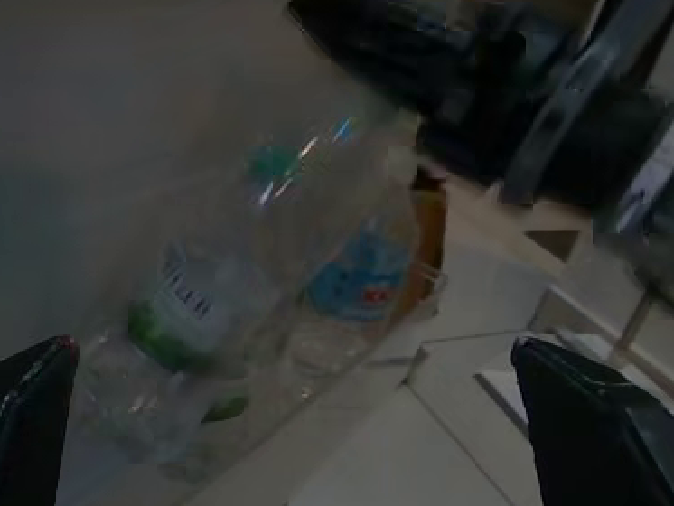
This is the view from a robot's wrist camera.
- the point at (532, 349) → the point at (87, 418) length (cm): 23.7
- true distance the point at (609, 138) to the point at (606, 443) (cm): 16.5
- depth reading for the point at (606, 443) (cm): 8.4
